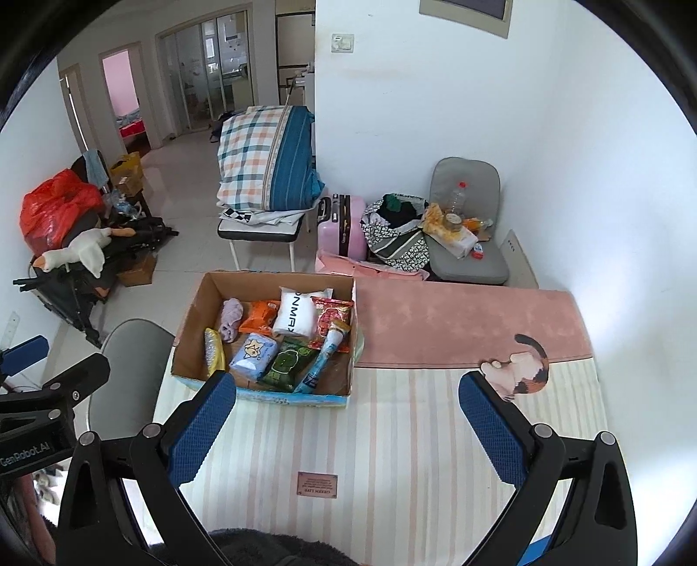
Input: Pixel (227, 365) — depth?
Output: The distance between the lens and pixel (227, 365) is 53.0 centimeters.
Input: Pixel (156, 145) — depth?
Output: The distance between the lens and pixel (156, 145) is 310.3 centimeters.
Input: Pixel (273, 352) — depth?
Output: The distance between the lens and pixel (273, 352) is 52.7 centimeters.
